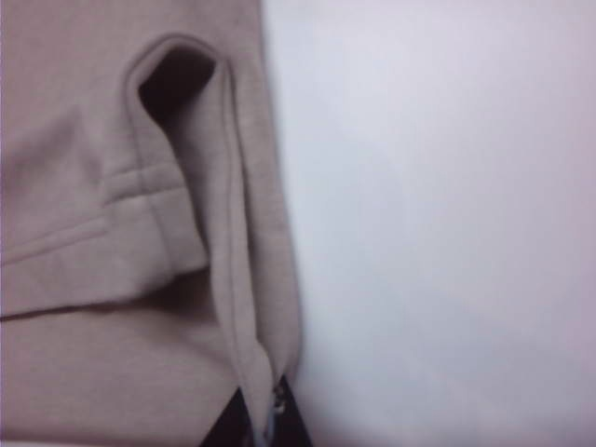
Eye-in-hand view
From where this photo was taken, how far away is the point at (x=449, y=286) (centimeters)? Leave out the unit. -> 9.5
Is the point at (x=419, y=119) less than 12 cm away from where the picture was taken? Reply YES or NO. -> YES.
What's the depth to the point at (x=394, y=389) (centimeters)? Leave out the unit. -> 10.0
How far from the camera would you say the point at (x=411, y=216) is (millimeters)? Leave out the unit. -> 98
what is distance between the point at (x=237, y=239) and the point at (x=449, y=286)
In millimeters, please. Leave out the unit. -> 61
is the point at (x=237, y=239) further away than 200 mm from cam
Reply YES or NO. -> NO.
